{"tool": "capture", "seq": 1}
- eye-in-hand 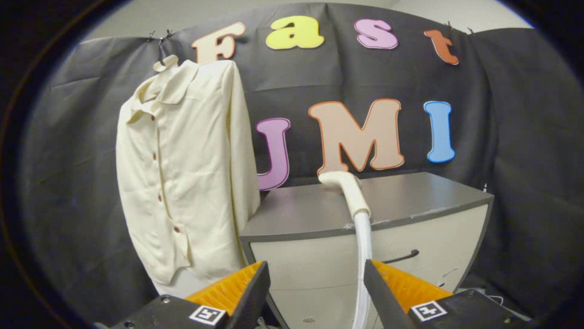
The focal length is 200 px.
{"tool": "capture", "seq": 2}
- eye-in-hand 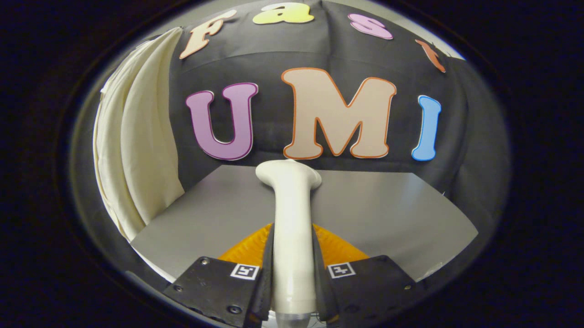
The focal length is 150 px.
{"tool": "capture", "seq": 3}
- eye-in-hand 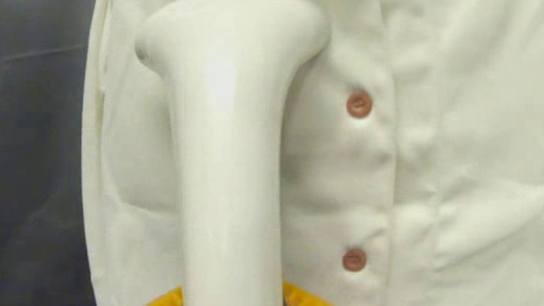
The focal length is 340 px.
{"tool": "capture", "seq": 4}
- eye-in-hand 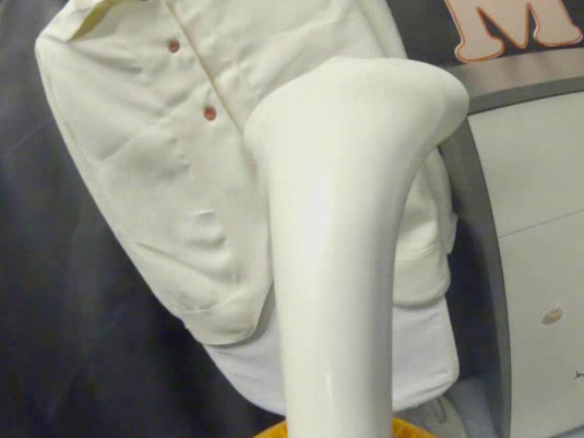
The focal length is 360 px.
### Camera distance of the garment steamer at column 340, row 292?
Roughly 97 mm from the viewpoint.

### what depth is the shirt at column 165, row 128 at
359 mm, roughly.

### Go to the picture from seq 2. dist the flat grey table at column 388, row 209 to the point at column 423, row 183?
Just about 198 mm.

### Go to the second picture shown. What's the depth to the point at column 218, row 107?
Maybe 406 mm.

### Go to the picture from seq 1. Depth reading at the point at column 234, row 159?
Estimated at 382 mm.

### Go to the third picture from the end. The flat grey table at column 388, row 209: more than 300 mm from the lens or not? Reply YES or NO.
NO.

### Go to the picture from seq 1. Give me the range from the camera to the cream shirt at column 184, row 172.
Depth: 367 mm.

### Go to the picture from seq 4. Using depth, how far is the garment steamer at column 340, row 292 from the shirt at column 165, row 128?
About 332 mm.

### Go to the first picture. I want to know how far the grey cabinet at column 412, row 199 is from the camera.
Depth: 355 mm.

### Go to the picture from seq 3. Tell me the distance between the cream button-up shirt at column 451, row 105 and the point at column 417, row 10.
About 66 mm, straight-line.

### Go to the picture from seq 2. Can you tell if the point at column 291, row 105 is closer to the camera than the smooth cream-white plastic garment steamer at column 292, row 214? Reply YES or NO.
NO.

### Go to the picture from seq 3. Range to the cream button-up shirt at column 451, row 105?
Close to 173 mm.

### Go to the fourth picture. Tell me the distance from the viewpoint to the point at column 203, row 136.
Around 352 mm.

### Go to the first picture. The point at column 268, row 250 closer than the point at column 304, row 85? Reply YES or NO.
YES.

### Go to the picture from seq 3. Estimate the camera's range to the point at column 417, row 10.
Roughly 170 mm from the viewpoint.

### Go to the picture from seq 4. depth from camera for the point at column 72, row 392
455 mm from the camera.

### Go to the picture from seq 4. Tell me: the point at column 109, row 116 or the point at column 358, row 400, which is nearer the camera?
It looks like the point at column 358, row 400 is nearer.

